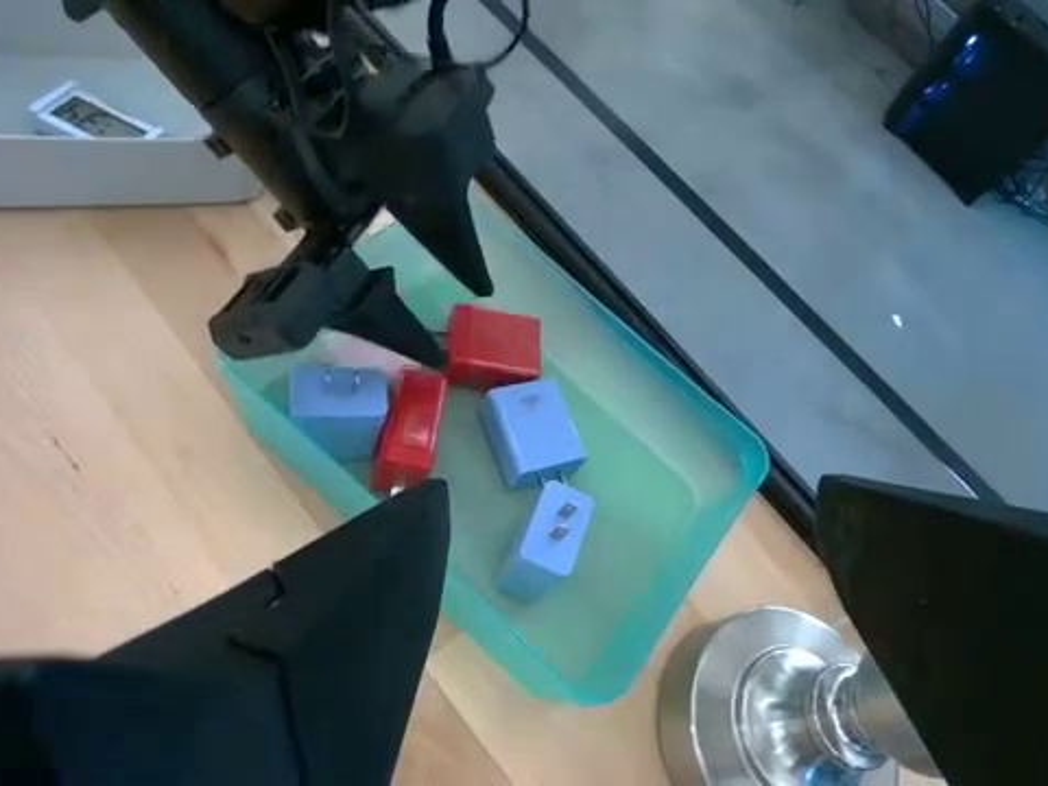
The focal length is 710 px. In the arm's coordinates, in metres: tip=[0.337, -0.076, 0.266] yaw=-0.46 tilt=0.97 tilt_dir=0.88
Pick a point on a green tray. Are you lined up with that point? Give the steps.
Green tray: at (721, 472)
Spot straight below the gripper: (406, 730)
Gap right in the picture ~ 0.171 m
Gap up in the picture ~ 0.151 m
Picture right, in the arm's axes = (cos(yaw), sin(yaw)) = (cos(-0.46), sin(-0.46)) = (0.896, -0.444)
Picture up, in the arm's axes = (-sin(yaw), cos(yaw)) = (0.444, 0.896)
Move = gap right * picture right + gap up * picture up = 0.171 * (0.896, -0.444) + 0.151 * (0.444, 0.896) = (0.220, 0.059) m
Target = tip + move = (0.337, -0.076) + (0.220, 0.059) = (0.557, -0.017) m
Distance to move = sqrt(0.220**2 + 0.059**2) = 0.228 m
Lined up (within 0.02 m)? 0.228 >= 0.02, so no
